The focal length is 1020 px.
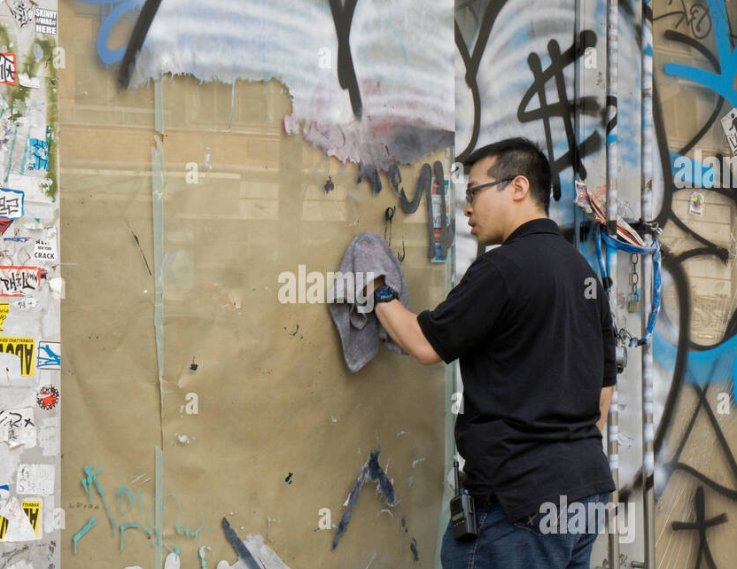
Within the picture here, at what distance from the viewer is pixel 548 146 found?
13.2ft

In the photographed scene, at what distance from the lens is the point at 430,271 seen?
3.64 meters

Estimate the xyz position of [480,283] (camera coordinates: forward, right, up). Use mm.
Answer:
(2886, 313, 3)

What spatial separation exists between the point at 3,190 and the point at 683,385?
304 cm

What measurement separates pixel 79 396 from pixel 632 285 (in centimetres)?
237

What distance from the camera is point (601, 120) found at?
13.7 feet

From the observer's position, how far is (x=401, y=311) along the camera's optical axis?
10.3ft

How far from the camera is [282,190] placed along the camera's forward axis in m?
3.30

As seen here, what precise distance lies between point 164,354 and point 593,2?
7.48ft

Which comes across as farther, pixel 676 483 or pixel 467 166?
pixel 676 483

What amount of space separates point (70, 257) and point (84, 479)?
635 mm

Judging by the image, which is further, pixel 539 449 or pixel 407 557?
pixel 407 557

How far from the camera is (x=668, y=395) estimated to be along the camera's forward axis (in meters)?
4.43

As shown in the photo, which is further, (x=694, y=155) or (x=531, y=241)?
(x=694, y=155)

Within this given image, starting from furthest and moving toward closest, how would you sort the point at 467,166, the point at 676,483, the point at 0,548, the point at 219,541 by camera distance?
the point at 676,483
the point at 467,166
the point at 219,541
the point at 0,548

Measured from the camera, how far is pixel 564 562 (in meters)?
2.88

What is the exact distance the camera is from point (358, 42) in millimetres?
3468

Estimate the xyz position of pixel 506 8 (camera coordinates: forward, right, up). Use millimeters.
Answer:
(3902, 512, 1028)

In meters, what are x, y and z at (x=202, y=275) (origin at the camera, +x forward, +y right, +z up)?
(3.12, -0.51, 0.03)

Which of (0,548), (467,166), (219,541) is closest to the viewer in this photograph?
(0,548)

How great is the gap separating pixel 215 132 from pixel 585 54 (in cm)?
169

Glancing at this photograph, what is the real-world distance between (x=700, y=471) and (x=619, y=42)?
1.87m

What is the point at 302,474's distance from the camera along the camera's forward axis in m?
3.31
